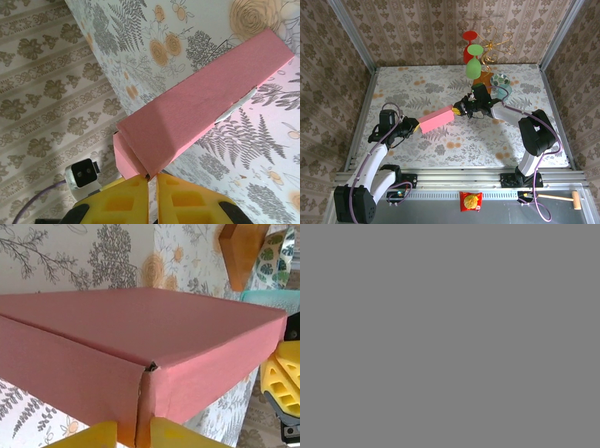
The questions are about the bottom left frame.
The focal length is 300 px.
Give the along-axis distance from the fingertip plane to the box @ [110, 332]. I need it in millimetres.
Approximately 34 mm.

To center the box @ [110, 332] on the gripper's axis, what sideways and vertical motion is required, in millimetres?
Left by 9 mm, then up by 18 mm.

